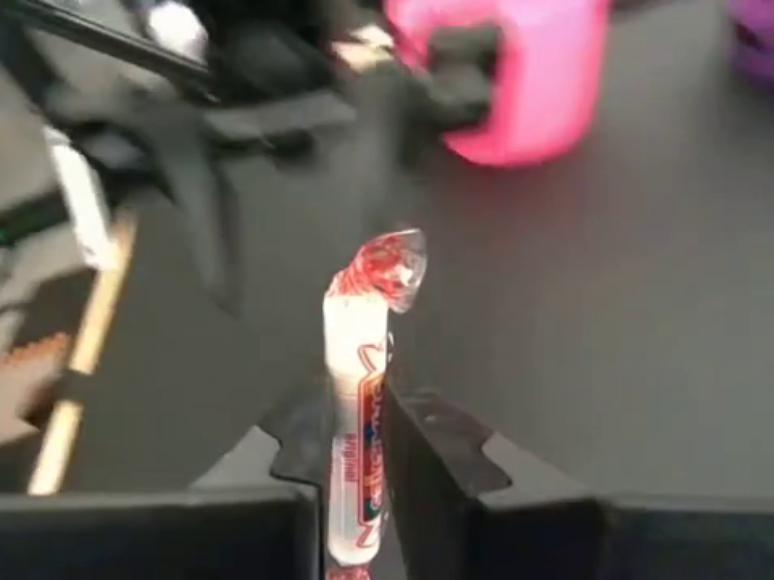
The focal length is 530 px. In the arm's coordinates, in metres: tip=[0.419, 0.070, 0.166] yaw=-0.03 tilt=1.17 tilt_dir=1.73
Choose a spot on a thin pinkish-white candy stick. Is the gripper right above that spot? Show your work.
Thin pinkish-white candy stick: at (358, 371)
Spot straight below the gripper: (364, 382)
Offset right in the picture ≈ 0.002 m
Offset up in the picture ≈ -0.004 m
Picture right, in the arm's axes = (cos(yaw), sin(yaw)) = (cos(-0.03), sin(-0.03)) = (1.000, -0.030)
Picture up, in the arm's axes = (-sin(yaw), cos(yaw)) = (0.030, 1.000)
Move = offset right × picture right + offset up × picture up = 0.002 × (1.000, -0.030) + (-0.004) × (0.030, 1.000) = (0.002, -0.004) m
Goal = tip + move = (0.419, 0.070) + (0.002, -0.004) = (0.421, 0.066) m
Length of the move = √(0.002² + (-0.004)²) = 0.004 m
Lined up (within 0.02 m)? 0.004 < 0.02, so yes
